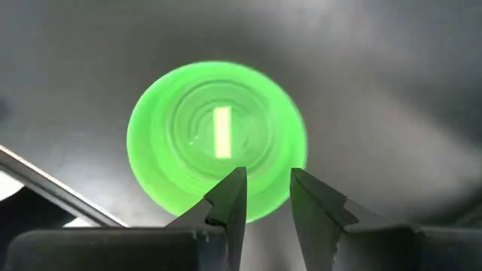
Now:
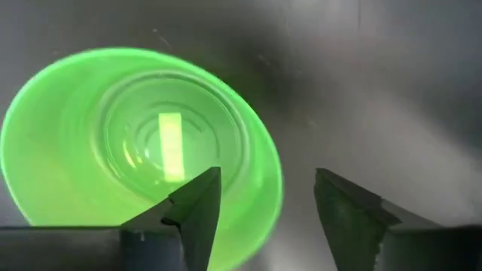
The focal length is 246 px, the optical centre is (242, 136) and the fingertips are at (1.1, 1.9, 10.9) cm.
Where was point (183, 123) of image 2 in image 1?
[229, 113]
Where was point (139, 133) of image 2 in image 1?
[199, 123]
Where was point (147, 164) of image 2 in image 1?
[205, 148]
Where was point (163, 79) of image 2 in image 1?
[216, 81]
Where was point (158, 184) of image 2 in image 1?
[212, 162]
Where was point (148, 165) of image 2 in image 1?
[205, 149]
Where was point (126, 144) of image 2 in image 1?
[190, 132]
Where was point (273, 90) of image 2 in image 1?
[290, 88]
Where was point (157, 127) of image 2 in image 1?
[211, 118]
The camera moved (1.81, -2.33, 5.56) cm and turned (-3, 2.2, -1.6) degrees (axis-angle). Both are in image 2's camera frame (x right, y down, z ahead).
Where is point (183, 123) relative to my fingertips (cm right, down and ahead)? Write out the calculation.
Match in image 1: (229, 113)
Lens distortion: small
Corrected for the turn = (229, 113) rotated by (3, -2.2, 1.6) degrees = (220, 99)
Parallax in x = 220 - 183 = 37 px
Pixels from centre = 220 - 242 = -22 px
Depth = (focal length * move right - pixels from centre * move ahead) / parallax = (246 * 1.81 - (-22) * 5.56) / 37 = (445.26 - (-122.32)) / 37 = 567.58 / 37 = 15.3 cm
Right of the camera = (x - centre x) * depth / focal length = (183 - 242) * 15.3 / 246 = -3.7 cm
Down from the camera = (y - centre y) * depth / focal length = (123 - 136) * 15.3 / 246 = -0.8 cm
Offset = (right, down, depth) - fingertips = (-3.7, -0.8, 15.3) - (1.1, 1.9, 10.9) = (-4.8, -2.7, 4.4) cm
Between the fingers? no
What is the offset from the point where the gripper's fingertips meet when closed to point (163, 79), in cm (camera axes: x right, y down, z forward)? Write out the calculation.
Match in image 1: (216, 81)
Lens distortion: small
Corrected for the turn = (216, 81) rotated by (3, -2.2, 1.6) degrees = (208, 66)
Parallax in x = 208 - 163 = 45 px
Pixels from centre = 208 - 242 = -34 px
Depth = (focal length * move right - pixels from centre * move ahead) / parallax = (246 * 1.81 - (-34) * 5.56) / 45 = (445.26 - (-189.04)) / 45 = 634.3 / 45 = 14.1 cm
Right of the camera = (x - centre x) * depth / focal length = (163 - 242) * 14.1 / 246 = -4.5 cm
Down from the camera = (y - centre y) * depth / focal length = (79 - 136) * 14.1 / 246 = -3.3 cm
Offset = (right, down, depth) - fingertips = (-4.5, -3.3, 14.1) - (1.1, 1.9, 10.9) = (-5.6, -5.2, 3.2) cm
Between the fingers? no
